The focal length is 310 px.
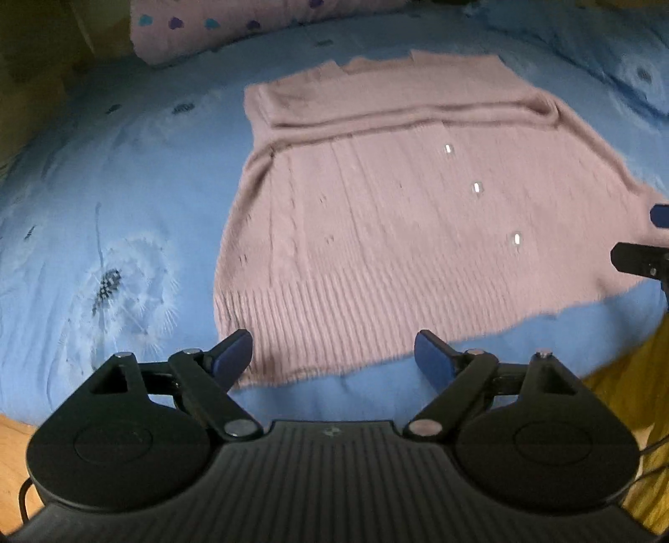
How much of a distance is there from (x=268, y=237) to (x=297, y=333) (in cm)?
9.2

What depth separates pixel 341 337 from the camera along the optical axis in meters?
0.197

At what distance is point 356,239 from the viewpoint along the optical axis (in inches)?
9.58

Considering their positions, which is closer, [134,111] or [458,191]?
[458,191]

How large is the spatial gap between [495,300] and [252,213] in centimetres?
21.3

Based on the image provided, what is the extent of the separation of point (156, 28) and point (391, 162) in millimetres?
889

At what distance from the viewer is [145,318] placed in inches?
8.97

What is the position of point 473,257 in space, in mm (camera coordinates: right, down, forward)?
(103, -8, 215)

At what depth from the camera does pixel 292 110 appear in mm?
365

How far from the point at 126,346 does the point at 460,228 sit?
11.23 inches

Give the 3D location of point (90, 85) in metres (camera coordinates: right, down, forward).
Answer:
(-1.080, -0.817, 0.907)

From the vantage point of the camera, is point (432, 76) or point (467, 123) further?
point (432, 76)

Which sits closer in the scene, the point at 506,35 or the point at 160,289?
the point at 160,289

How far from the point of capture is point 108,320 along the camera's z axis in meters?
0.231

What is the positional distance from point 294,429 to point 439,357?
0.251 ft

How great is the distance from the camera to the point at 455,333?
0.609 ft

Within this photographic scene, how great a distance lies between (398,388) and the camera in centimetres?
17.5

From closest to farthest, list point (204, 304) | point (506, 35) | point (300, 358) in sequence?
point (300, 358), point (204, 304), point (506, 35)

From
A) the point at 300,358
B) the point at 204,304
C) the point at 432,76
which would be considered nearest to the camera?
the point at 300,358

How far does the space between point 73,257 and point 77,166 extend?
1.109ft

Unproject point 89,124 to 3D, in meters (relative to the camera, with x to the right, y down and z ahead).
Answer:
(-0.693, -0.411, 0.626)

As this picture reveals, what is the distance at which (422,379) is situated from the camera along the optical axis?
0.574ft

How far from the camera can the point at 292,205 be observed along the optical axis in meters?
0.275
